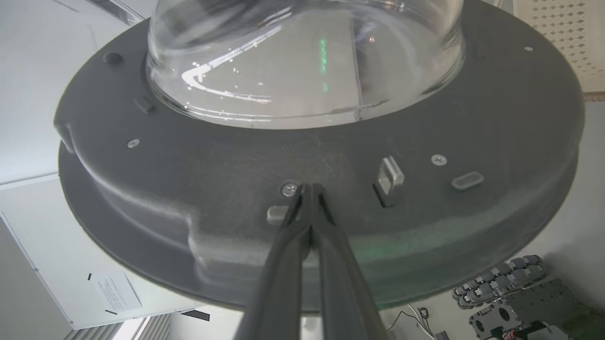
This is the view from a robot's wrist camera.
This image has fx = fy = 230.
How far is the surface at <155, 236> from where the picture was taken? Reply in plain English. Somewhere near 12.1 cm.
how far away is the surface at <354, 152> from the camera in this shot
Reply in plain English. The surface at <354, 152> sits about 13.0 cm away.
Range to the surface at <500, 246>? Reply in plain English. Roughly 11.1 cm.
What's the camera's distance to the surface at <494, 153>? Reply in plain English. That's 12.1 cm.
Give the 3D distance separating the surface at <155, 236> and the surface at <504, 153>. Reply in plain English. That's roughly 19.3 cm.
From where this photo was taken, how far away is the surface at <356, 164>? Reply in plain English. Maybe 12.5 cm.
